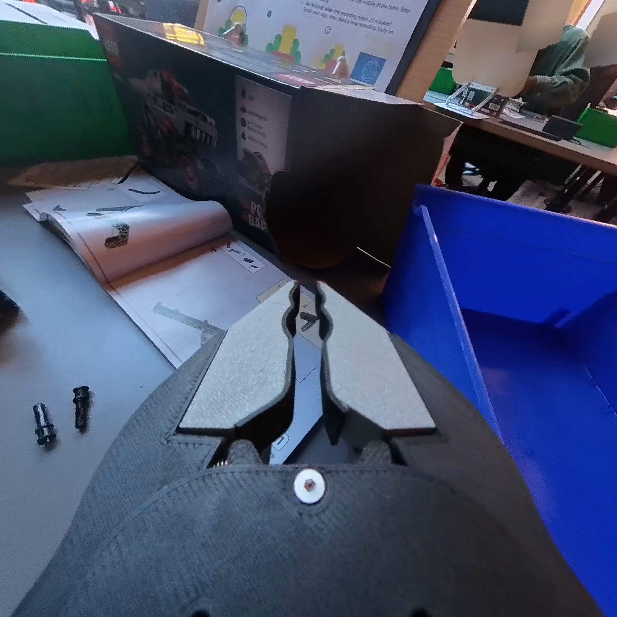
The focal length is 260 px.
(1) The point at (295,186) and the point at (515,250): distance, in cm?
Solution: 19.2 cm or so.
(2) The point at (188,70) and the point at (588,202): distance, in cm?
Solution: 383.5 cm or so.
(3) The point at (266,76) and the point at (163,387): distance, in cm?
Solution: 20.7 cm or so.
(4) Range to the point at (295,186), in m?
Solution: Estimated at 0.219 m.
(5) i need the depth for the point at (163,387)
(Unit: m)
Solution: I'd estimate 0.074 m.
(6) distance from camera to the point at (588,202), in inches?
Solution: I'd say 101.6 in.
